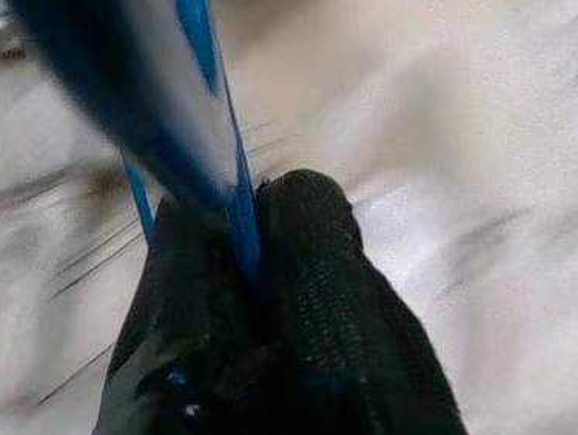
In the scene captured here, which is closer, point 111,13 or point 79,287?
point 111,13

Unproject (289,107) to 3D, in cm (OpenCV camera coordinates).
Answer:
(0.0, -4.1, 22.9)

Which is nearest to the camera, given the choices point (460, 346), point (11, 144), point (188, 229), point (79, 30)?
point (79, 30)

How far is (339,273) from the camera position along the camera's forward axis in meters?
0.070

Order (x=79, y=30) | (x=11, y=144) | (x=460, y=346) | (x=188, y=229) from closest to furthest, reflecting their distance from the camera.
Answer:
(x=79, y=30) < (x=188, y=229) < (x=11, y=144) < (x=460, y=346)

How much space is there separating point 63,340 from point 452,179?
0.157 metres

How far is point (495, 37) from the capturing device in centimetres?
27.9

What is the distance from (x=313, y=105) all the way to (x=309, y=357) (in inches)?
7.02

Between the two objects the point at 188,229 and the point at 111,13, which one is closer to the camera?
the point at 111,13

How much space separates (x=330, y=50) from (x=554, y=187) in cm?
12.6

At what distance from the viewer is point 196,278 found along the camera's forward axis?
0.226ft

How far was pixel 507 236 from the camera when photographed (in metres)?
0.266

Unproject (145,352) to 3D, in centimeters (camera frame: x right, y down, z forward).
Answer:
(-1.5, 1.4, 6.3)

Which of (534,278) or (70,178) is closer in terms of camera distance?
(70,178)

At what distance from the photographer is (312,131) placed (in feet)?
0.759

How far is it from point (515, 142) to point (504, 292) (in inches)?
2.47

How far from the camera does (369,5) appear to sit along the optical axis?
0.251 m

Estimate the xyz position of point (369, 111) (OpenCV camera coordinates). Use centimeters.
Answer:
(3.0, -4.1, 24.0)

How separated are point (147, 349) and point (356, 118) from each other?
0.186m

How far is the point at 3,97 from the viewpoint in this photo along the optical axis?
16.6 centimetres

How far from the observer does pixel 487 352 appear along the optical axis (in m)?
0.240

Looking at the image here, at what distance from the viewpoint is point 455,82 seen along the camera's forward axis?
255mm
